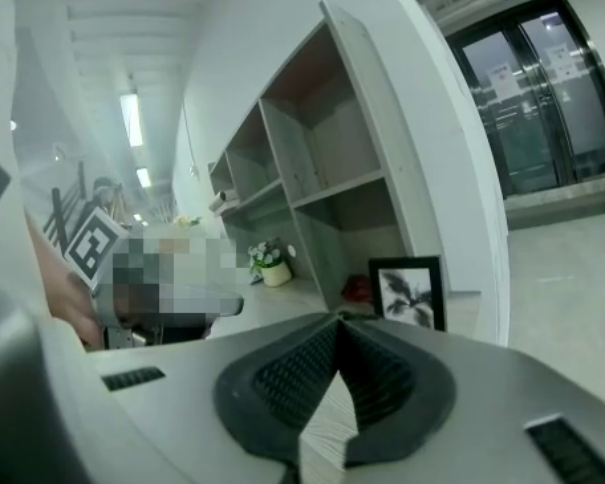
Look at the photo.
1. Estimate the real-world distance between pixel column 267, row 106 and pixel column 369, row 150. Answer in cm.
Approx. 27.2 cm
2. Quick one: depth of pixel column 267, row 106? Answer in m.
Approx. 0.420 m
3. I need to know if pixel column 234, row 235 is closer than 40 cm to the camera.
No
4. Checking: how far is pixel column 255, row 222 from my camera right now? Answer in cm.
Approx. 97.4 cm
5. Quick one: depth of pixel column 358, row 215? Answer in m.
Approx. 0.475 m
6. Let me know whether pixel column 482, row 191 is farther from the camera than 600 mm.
No
